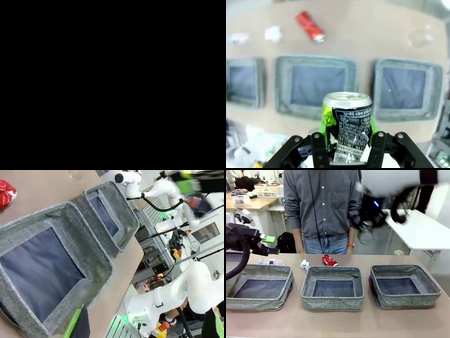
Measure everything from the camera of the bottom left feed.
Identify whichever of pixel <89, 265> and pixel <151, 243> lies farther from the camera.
pixel <151, 243>
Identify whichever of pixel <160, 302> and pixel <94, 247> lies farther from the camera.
pixel <160, 302>
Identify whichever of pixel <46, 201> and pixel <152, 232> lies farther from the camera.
pixel <152, 232>
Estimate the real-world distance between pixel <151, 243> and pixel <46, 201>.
about 1522 millimetres
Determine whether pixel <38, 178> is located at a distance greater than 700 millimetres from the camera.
no
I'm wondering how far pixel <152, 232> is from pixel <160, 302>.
about 1191 millimetres
